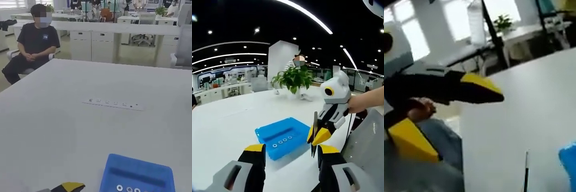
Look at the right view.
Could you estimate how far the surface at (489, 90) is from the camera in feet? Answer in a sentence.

Its depth is about 0.6 feet.

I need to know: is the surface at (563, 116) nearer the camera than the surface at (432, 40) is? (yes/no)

yes

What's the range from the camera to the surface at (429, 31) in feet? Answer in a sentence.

Its depth is about 12.9 feet.

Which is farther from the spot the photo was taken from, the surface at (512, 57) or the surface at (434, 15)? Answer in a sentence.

The farther one is the surface at (434, 15).

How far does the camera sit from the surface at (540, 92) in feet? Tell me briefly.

Around 1.5 feet.

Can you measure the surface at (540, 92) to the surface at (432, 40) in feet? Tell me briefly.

~12.9 feet

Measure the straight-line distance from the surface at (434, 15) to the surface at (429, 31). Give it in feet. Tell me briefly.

roughly 1.2 feet

